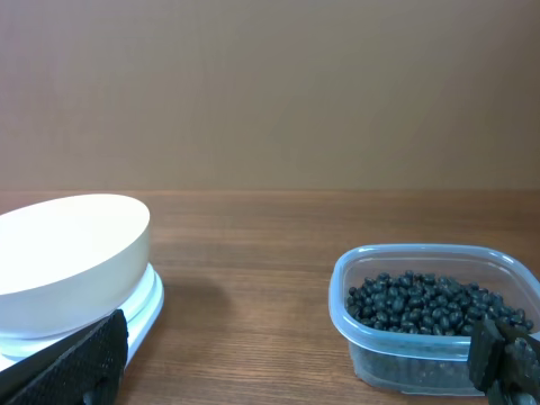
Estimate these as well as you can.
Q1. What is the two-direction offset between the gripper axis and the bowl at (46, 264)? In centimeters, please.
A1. 26.7 centimeters left and 14.2 centimeters down.

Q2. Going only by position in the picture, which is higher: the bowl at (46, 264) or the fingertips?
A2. The bowl at (46, 264).

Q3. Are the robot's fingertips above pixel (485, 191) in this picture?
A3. No.

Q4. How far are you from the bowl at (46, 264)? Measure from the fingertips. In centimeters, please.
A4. Approx. 38.5 centimeters.

